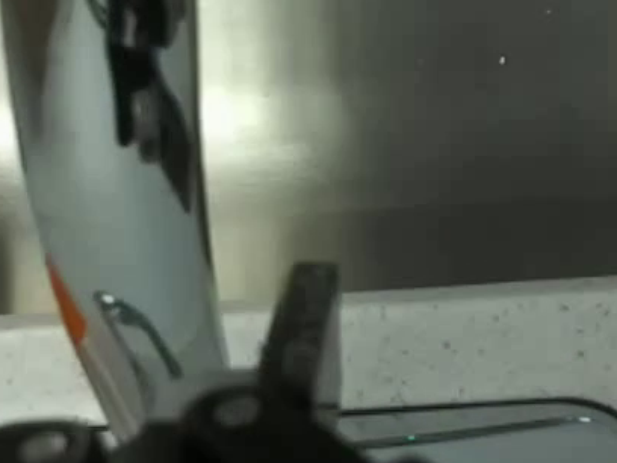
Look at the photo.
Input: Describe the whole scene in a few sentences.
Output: A shiny, curved metallic object stands on the left, with dark shapes and an orange patch reflected in it. Behind it is a smooth grey metal surface with a bright glare, bordered below by a pale speckled strip. Blurry dark parts, probably belonging to the gripper, cover the bottom of the view near a dark-edged, rounded grey surface.
Input: Roughly how far is the point at x=105, y=112 from the surface at x=471, y=150 in the actual scene? A rough figure will do.
Output: about 33 cm
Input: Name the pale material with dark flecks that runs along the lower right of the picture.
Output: A speckled countertop or ledge
Input: Would you say the surface at x=475, y=38 sits under 30 cm away from the camera?
Output: no
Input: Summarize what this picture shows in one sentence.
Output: A blurry close-up shows a shiny curved metallic object on the left in front of a grey metal surface and a pale speckled strip, with dark gripper-like parts at the bottom.
Input: Calculate the distance from the surface at x=27, y=64 to the surface at x=121, y=323. A rough figure will do.
Output: about 5 cm
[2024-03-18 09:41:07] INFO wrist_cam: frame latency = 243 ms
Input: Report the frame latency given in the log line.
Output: 243 ms
Input: The point at x=105, y=112 vs the surface at x=306, y=362: is the first one nearer the camera?
Output: no
